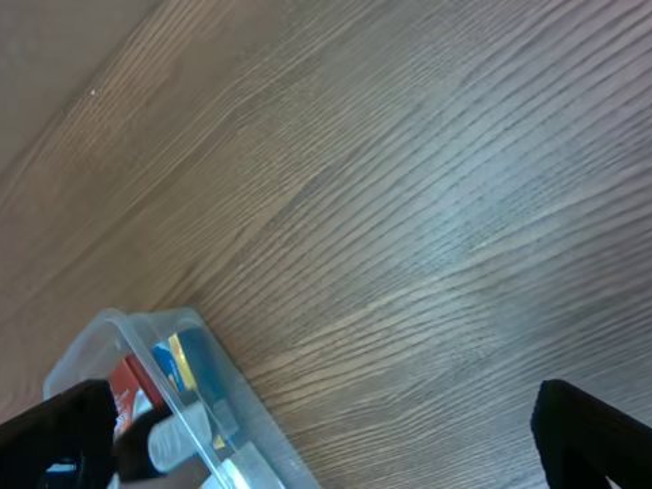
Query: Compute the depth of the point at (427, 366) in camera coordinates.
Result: about 35.4 centimeters
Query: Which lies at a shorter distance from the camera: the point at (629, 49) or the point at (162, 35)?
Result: the point at (629, 49)
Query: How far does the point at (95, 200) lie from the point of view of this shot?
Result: about 50.2 centimeters
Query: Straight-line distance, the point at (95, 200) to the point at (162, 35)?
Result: about 19.8 centimeters
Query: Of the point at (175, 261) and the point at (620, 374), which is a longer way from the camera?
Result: the point at (175, 261)
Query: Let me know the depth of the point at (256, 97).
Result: about 40.9 centimeters
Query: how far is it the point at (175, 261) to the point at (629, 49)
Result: about 41.9 centimeters
